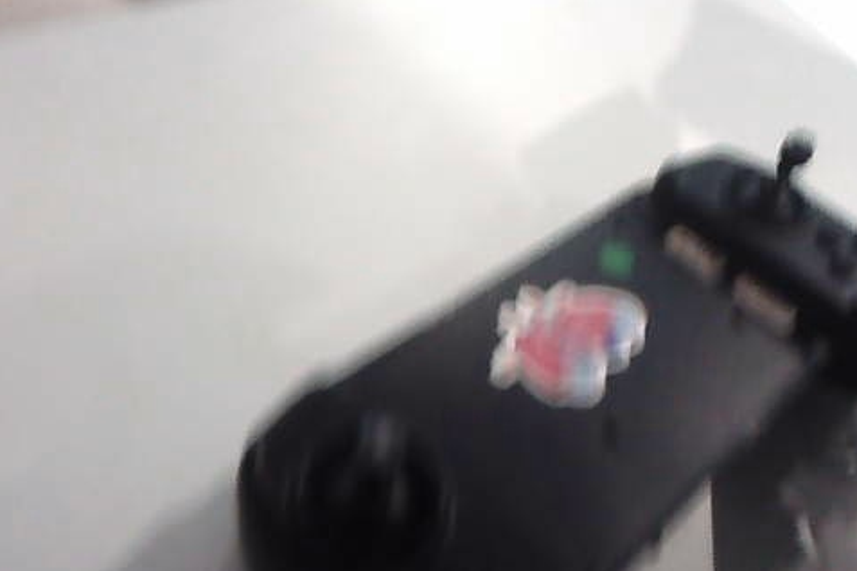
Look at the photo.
Would the reddish sticker at 570,340 make it through a 5.6 cm-wide passage? Return a boolean.
True
Next, the distance between the reddish sticker at 570,340 and the blurred dark knob at 381,471.
~7.7 cm.
how far away is the reddish sticker at 570,340 from the camera in this shot
~21.9 cm.
